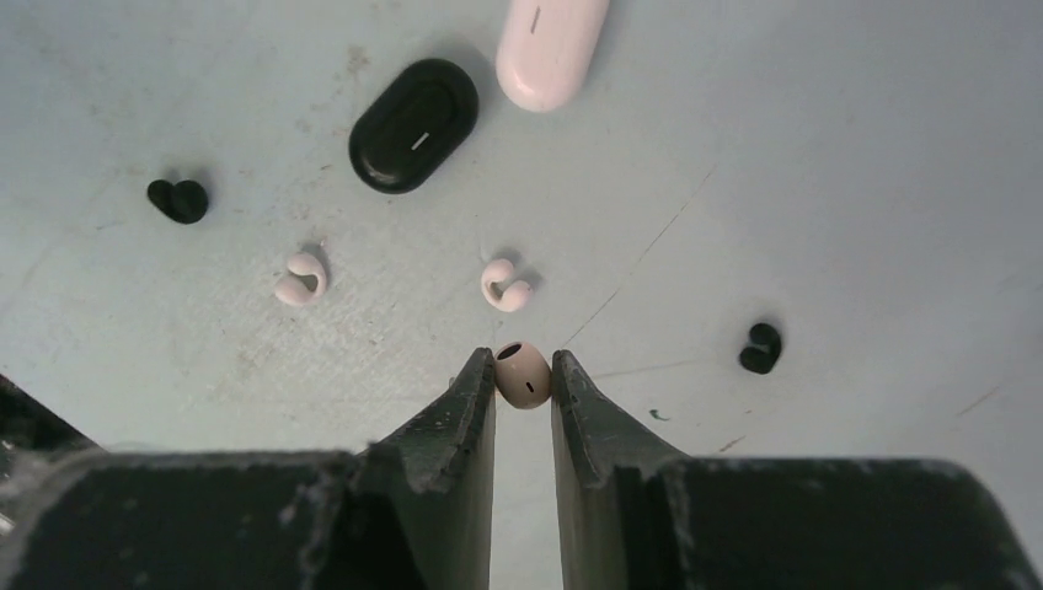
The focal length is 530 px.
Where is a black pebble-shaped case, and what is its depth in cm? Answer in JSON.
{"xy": [413, 125], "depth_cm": 23.0}
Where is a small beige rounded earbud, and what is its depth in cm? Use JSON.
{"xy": [525, 379], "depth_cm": 14.0}
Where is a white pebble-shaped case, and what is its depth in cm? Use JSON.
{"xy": [550, 48], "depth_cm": 22.0}
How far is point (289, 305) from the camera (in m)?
0.28
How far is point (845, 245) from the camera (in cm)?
26.8
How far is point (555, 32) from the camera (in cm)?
21.8
